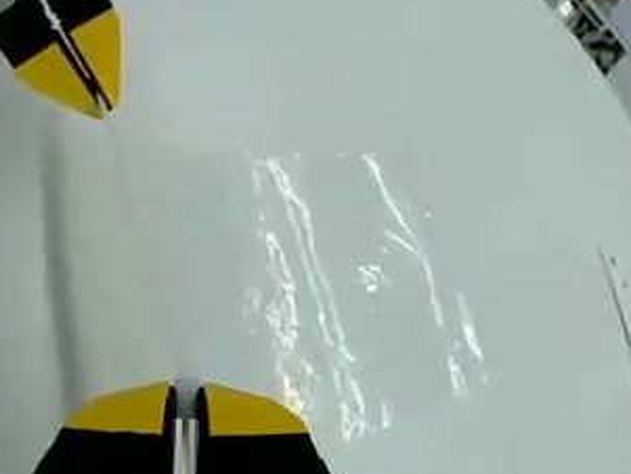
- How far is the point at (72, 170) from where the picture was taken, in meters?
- 0.198 meters.
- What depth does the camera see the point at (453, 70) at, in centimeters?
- 44.3 centimeters.
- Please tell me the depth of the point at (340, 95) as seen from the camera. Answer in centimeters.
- 32.5 centimeters.
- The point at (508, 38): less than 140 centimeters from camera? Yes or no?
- Yes.
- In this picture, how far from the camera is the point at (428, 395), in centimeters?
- 24.7 centimeters.
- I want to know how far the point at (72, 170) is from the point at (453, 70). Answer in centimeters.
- 39.9 centimeters.
